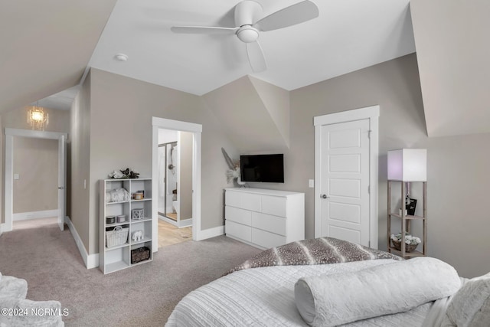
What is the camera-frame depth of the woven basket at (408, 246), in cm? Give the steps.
Opposite edges: (391, 241), (418, 245)
Physical span across the view: about 29.6 cm
Span in pixels = sqrt((418 - 391)^2 + (245 - 241)^2) = 27 px
Focal length: about 230 px
Depth = focal length * physical span / span in pixels = 230 * 29.6 / 27 = 252.1 cm
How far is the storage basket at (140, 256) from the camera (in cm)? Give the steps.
Opposite edges: (130, 257), (150, 252)
Physical span across the view: about 28.0 cm
Span in pixels = sqrt((150 - 130)^2 + (257 - 252)^2) = 21 px
Depth = focal length * physical span / span in pixels = 230 * 28.0 / 21 = 306.7 cm
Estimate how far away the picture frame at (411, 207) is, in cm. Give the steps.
Opposite edges: (411, 198), (409, 215)
Physical span across the view: about 19.5 cm
Span in pixels = sqrt((411 - 409)^2 + (215 - 198)^2) = 17 px
Depth = focal length * physical span / span in pixels = 230 * 19.5 / 17 = 263.8 cm
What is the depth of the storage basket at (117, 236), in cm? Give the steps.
Opposite edges: (105, 237), (127, 237)
Physical span across the view: about 29.1 cm
Span in pixels = 127 - 105 = 22 px
Depth = focal length * physical span / span in pixels = 230 * 29.1 / 22 = 304.2 cm
